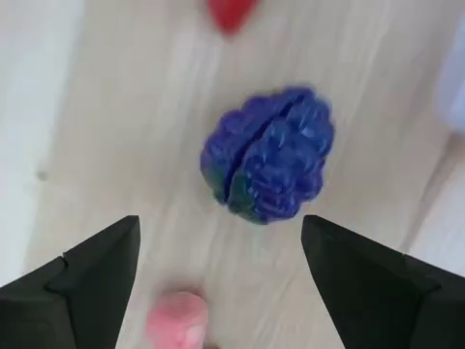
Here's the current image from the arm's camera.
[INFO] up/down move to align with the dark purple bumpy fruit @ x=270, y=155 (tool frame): 23 millimetres up
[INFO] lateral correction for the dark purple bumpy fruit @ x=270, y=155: Right
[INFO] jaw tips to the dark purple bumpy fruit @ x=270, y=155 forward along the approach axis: 15 millimetres
